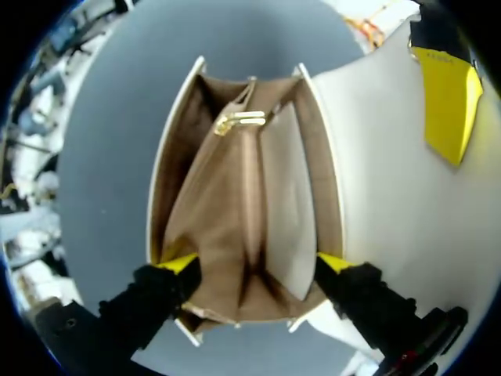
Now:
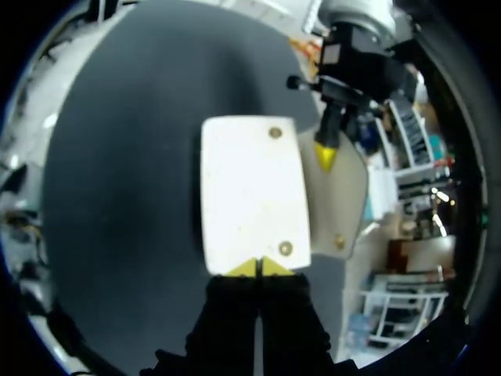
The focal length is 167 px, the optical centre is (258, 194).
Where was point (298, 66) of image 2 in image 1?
[352, 36]
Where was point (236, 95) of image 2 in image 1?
[265, 62]
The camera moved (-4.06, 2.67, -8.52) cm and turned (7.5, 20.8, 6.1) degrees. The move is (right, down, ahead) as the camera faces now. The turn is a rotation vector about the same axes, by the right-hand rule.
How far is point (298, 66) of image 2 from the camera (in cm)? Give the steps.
Match in image 1: (352, 36)
Lens distortion: too large to triangulate
Estimated depth ≈ 50.0 cm
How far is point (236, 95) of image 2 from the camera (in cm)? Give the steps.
Match in image 1: (265, 62)
Lens distortion: too large to triangulate
Estimated depth ≈ 29.7 cm
